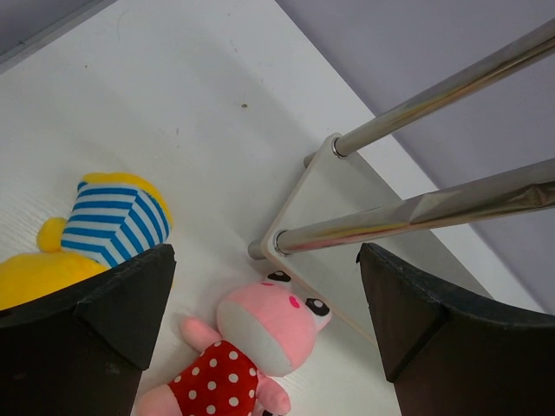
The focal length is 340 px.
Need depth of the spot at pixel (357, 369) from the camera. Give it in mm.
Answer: Roughly 471 millimeters.
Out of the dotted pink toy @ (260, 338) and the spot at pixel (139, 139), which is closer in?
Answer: The dotted pink toy @ (260, 338).
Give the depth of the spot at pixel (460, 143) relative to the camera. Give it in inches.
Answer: Roughly 23 inches.
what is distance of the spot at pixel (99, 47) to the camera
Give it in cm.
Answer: Roughly 37 centimeters.
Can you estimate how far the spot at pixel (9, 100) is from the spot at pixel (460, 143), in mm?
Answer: Roughly 619 millimeters.
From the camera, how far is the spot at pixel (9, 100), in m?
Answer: Roughly 0.32 meters.
